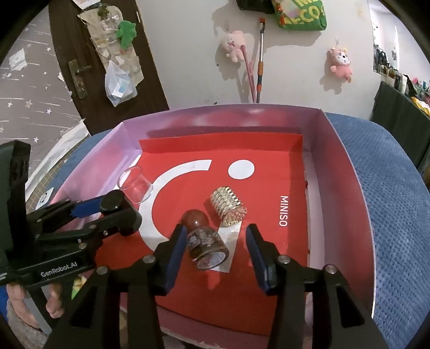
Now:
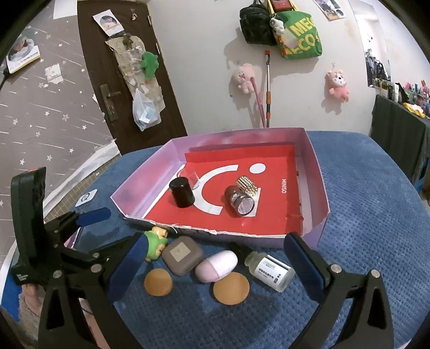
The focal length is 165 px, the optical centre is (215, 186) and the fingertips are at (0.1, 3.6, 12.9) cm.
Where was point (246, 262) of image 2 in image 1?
out of view
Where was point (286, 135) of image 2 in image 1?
[289, 117]
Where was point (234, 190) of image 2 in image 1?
[196, 219]
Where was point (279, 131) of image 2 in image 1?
[278, 110]
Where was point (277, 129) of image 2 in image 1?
[276, 107]
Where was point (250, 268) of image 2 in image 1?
out of view
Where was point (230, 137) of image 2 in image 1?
[206, 116]
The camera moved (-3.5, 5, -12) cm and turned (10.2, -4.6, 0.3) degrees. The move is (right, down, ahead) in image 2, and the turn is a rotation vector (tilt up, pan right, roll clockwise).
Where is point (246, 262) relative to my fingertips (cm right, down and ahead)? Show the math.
Match in image 1: out of view, so can't triangulate
Depth: about 16.5 cm
Right of the camera: about 3.4 cm
Down from the camera: about 8.3 cm
Offset = (right, down, depth) - fingertips = (3.4, 8.3, 16.5) - (0.1, 3.6, 12.9) = (3.3, 4.7, 3.6) cm
Would closing now pinch that exact spot? no
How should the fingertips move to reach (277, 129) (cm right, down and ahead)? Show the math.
Match in image 1: (276, 107)
Lens distortion: too large to triangulate
Depth: about 30.0 cm
Right of the camera: about 12.4 cm
Down from the camera: about -11.3 cm
Offset = (right, down, depth) - fingertips = (12.4, -11.3, 30.0) - (0.1, 3.6, 12.9) = (12.3, -14.9, 17.1) cm
Would closing now pinch that exact spot? no
